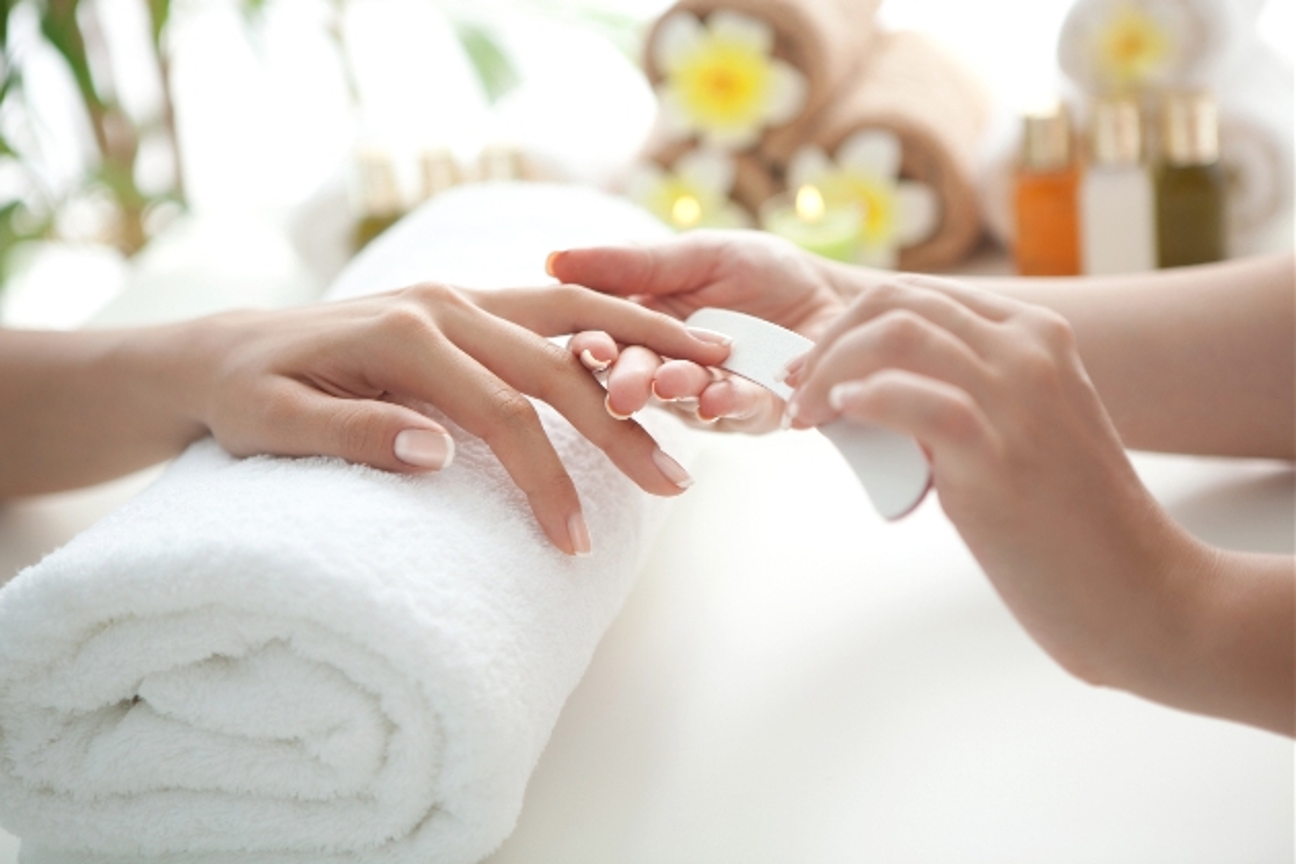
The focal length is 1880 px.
What depth does the camera see the clear glass bottle at (1190, 182) at, in inches?
=> Looking through the camera, the clear glass bottle at (1190, 182) is about 41.5 inches away.
What's the actual width across the nail file at (854, 441), in inches?
=> A gripper closing on the nail file at (854, 441) needs an opening of about 1.1 inches.
The clear glass bottle at (1190, 182) — how wide is it in reality, in inches?
=> In reality, the clear glass bottle at (1190, 182) is 1.5 inches wide.
